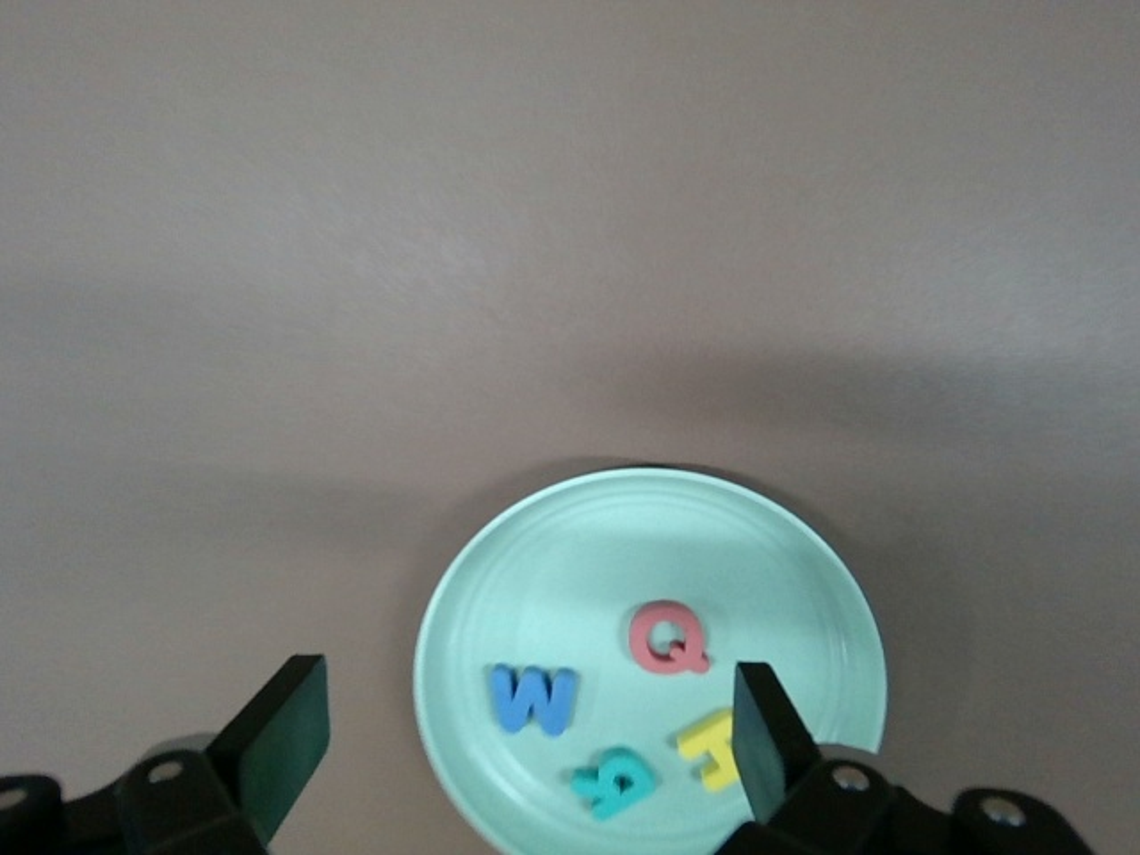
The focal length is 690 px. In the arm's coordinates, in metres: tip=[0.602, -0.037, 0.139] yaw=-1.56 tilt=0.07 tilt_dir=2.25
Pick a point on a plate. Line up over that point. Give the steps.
Plate: at (588, 570)
Going straight down, the gripper lands at: (571, 532)
Error right in the image ≈ 0.007 m
Error up in the image ≈ -0.018 m
Image right, in the arm's axes = (cos(yaw), sin(yaw)) = (cos(-1.56), sin(-1.56)) = (0.011, -1.000)
Image up, in the arm's axes = (-sin(yaw), cos(yaw)) = (1.000, 0.011)
Move = error right * image right + error up * image up = 0.007 * (0.011, -1.000) + (-0.018) * (1.000, 0.011) = (-0.018, -0.007) m
Goal = tip + move = (0.602, -0.037) + (-0.018, -0.007) = (0.584, -0.044) m
Distance to move = sqrt((-0.018)^2 + (-0.007)^2) = 0.019 m
Lined up before the move (within 0.02 m)? 0.019 < 0.02, so yes
